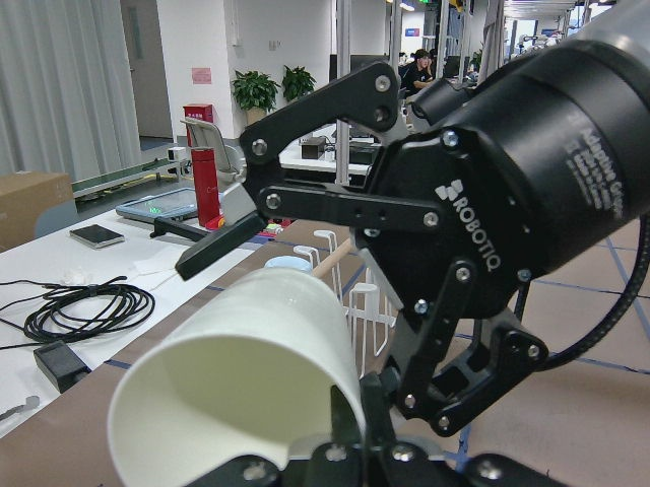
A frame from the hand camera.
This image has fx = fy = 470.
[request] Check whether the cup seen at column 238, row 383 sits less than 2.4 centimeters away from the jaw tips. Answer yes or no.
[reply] No
